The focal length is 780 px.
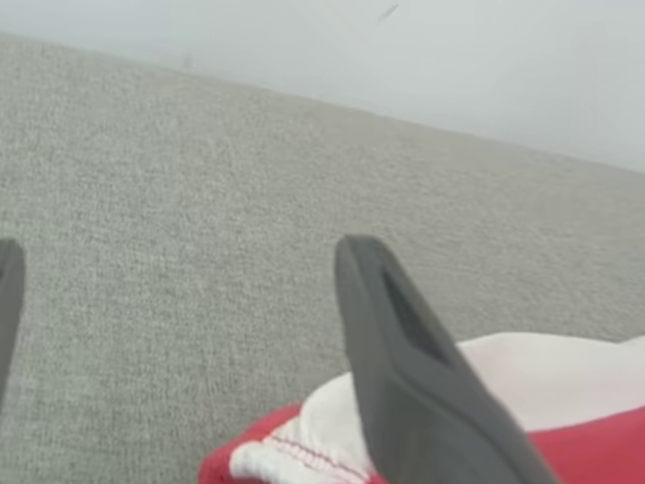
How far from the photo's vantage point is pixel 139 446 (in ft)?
0.598

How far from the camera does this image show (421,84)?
58.9cm

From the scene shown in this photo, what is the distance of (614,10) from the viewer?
1.923ft

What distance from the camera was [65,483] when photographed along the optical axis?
0.167m

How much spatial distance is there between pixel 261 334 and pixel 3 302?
140 millimetres

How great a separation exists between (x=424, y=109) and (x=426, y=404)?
1.747 feet

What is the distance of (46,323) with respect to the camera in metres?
0.198

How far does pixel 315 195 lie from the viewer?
30.5 centimetres

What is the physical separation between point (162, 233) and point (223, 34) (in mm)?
314

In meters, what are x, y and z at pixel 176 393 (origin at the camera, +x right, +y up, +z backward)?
(-0.038, -0.040, -0.199)

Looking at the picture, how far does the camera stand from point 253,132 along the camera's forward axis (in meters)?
0.337

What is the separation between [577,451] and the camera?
0.243 metres

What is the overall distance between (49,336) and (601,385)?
0.182m

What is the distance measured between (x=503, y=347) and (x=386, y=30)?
0.340m

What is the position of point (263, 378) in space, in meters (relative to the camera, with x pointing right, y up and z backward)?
(-0.016, -0.038, -0.216)

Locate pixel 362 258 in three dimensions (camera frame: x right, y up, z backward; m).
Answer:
(0.005, -0.002, -0.107)

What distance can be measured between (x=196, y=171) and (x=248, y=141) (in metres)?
0.045

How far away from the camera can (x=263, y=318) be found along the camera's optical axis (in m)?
0.235
